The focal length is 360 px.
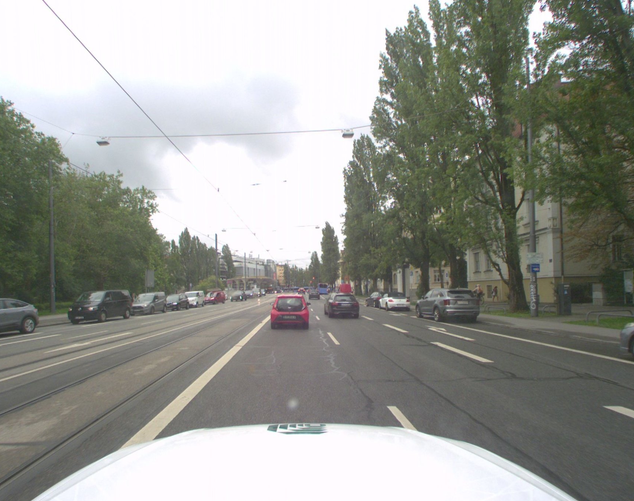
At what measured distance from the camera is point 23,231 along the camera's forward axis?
25.4 meters

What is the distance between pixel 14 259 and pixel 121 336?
57.8 feet

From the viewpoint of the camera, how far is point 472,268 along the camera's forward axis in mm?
40050

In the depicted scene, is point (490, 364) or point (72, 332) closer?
point (490, 364)

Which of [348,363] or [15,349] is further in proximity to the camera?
[15,349]

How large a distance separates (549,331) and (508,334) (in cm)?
173

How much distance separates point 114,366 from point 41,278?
37.5 metres

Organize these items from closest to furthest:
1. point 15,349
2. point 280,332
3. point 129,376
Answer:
point 129,376, point 15,349, point 280,332

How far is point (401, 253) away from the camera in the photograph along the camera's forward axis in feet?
126

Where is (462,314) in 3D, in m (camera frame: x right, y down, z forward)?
(6.82, 3.05, 17.31)

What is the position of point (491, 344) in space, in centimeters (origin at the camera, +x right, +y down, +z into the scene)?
(489, 266, 1031)

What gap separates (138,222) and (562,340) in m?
53.0

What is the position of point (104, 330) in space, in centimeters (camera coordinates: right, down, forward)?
(-958, 351, 1512)

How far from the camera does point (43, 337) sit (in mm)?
12921

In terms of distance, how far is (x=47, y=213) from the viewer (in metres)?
27.4

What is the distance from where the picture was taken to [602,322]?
14.9 metres

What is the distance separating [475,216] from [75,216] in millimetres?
35402

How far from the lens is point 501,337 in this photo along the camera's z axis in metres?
12.0

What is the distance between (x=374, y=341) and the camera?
35.4 feet

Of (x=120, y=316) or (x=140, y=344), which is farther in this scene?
(x=120, y=316)

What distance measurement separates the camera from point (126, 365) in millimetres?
7129

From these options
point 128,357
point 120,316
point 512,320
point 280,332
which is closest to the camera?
point 128,357

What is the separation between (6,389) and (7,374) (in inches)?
54.3
